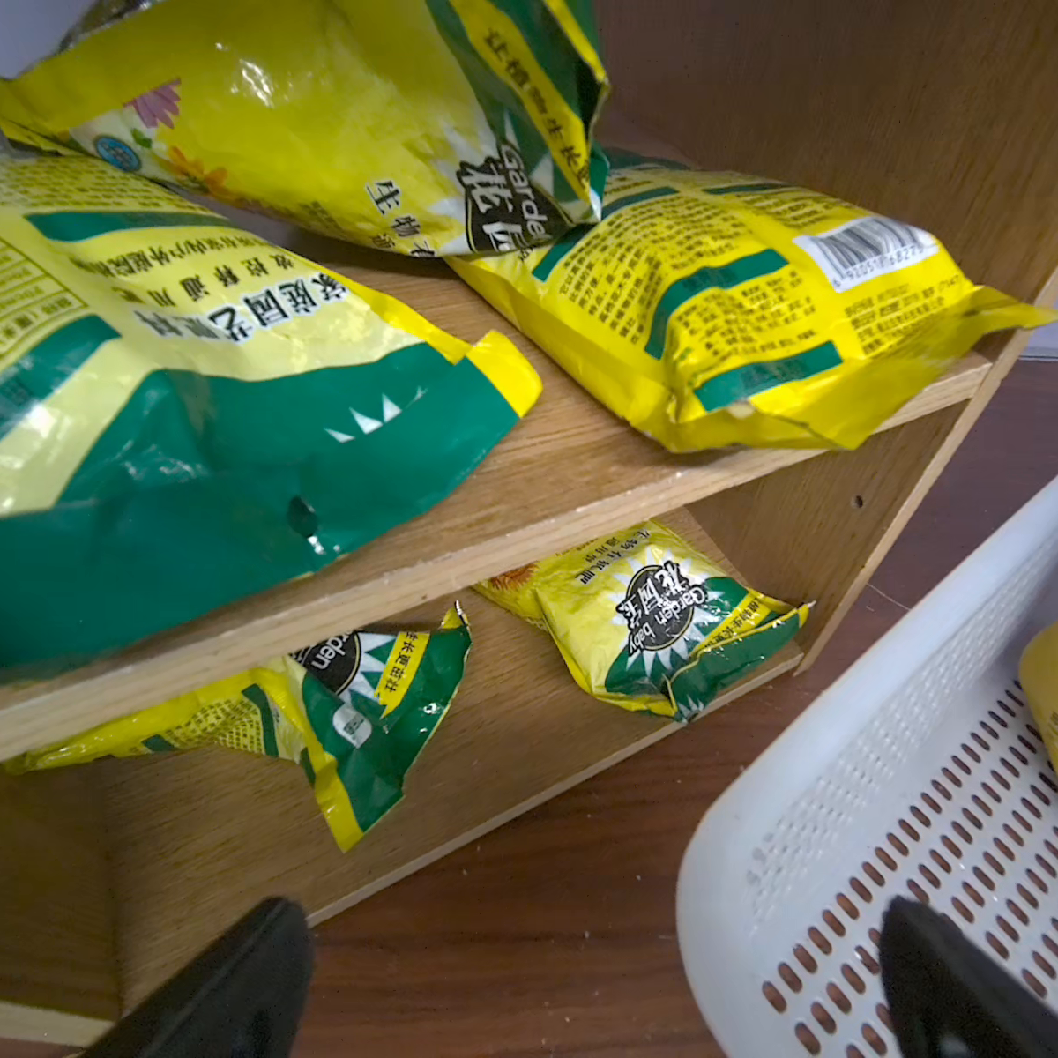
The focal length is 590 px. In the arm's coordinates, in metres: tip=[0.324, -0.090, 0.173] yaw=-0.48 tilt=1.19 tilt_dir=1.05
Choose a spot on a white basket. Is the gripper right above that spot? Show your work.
White basket: at (792, 733)
Spot straight below the gripper: (538, 1024)
Error right in the image ≈ 0.066 m
Error up in the image ≈ 0.057 m
Image right, in the arm's axes = (cos(yaw), sin(yaw)) = (cos(-0.48), sin(-0.48)) = (0.887, -0.462)
Image up, in the arm's axes = (-sin(yaw), cos(yaw)) = (0.462, 0.887)
Move = error right × image right + error up × image up = 0.066 × (0.887, -0.462) + 0.057 × (0.462, 0.887) = (0.085, 0.020) m
Target = tip + move = (0.324, -0.090) + (0.085, 0.020) = (0.409, -0.070) m
Length of the move = √(0.085² + 0.020²) = 0.087 m
Lined up (within 0.02 m)? 0.087 ≥ 0.02, so no
